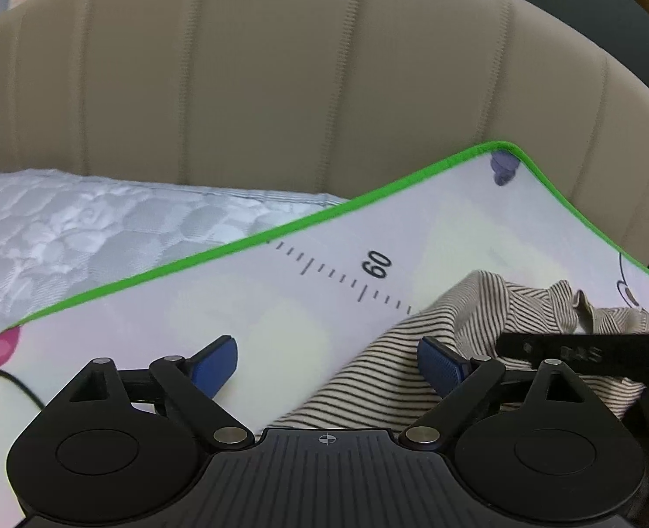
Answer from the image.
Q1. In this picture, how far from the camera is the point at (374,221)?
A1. Estimated at 314 mm.

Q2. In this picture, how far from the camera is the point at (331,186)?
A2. Estimated at 390 mm.

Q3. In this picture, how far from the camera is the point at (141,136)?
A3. Estimated at 356 mm.

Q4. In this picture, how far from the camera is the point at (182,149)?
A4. Estimated at 367 mm.

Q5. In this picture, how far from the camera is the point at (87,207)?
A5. Estimated at 298 mm.

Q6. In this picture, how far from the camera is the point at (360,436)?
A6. Estimated at 61 mm.

